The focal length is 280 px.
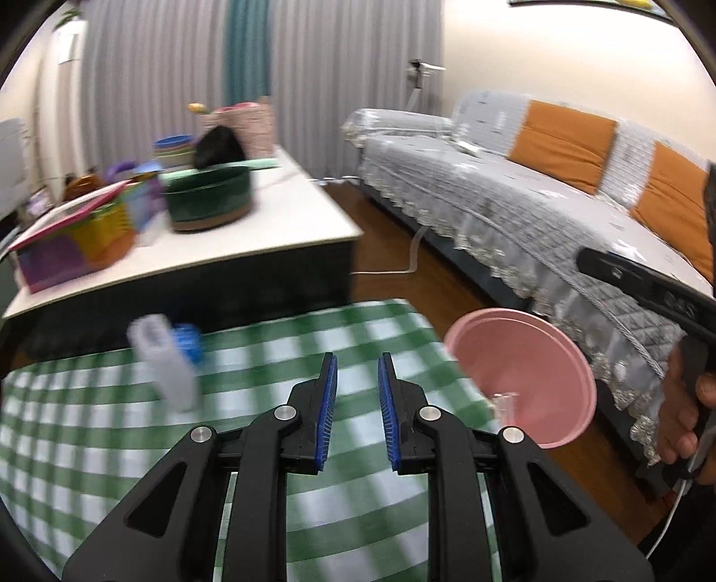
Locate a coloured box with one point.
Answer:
[67, 246]

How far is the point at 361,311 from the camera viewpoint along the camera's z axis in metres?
0.35

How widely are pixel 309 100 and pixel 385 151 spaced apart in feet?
3.25

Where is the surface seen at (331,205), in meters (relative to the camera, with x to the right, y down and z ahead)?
(-0.039, -0.125, 0.386)

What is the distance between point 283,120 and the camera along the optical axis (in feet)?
5.66

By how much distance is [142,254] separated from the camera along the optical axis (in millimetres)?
264

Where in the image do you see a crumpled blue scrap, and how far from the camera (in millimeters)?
[188, 345], 250 millimeters

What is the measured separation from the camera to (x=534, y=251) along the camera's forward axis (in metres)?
0.60

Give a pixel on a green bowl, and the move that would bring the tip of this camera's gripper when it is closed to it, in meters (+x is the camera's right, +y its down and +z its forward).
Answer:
(208, 199), offset (-0.187, -0.150, 0.164)

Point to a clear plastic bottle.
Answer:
[164, 363]

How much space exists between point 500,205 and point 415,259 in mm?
448

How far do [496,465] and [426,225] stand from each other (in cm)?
106.2

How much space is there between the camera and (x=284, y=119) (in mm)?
1720

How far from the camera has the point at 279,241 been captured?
287mm

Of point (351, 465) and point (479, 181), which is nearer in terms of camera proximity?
point (351, 465)

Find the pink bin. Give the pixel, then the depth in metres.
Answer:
[528,358], 0.416 metres

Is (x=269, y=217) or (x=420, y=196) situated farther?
(x=420, y=196)

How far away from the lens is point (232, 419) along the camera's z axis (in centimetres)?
21.8

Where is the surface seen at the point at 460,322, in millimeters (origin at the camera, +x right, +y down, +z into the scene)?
(152, 45, 389)

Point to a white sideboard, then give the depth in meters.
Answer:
[251,233], 0.304 meters

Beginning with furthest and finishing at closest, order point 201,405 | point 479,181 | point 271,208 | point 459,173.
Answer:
point 459,173 → point 479,181 → point 271,208 → point 201,405

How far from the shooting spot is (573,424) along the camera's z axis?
10.43 inches

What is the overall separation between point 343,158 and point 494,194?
65.95 inches
